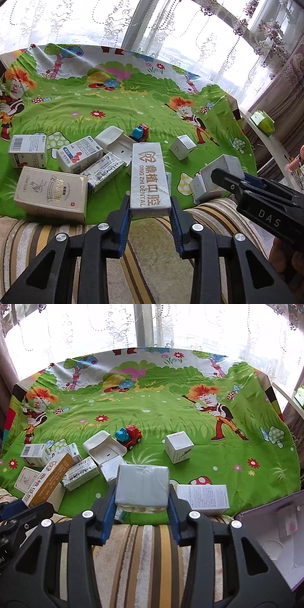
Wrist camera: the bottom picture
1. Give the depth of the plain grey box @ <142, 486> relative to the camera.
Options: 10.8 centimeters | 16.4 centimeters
10.8 centimeters
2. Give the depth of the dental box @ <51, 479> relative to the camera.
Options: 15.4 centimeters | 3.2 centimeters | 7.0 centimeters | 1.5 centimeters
15.4 centimeters
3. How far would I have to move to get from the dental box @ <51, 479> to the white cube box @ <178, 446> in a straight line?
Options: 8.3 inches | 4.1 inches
8.3 inches
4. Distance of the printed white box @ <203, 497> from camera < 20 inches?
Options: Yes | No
Yes
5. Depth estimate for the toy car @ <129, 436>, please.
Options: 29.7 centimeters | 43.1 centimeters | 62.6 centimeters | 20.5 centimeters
29.7 centimeters
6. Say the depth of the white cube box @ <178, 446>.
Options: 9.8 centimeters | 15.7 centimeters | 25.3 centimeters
25.3 centimeters
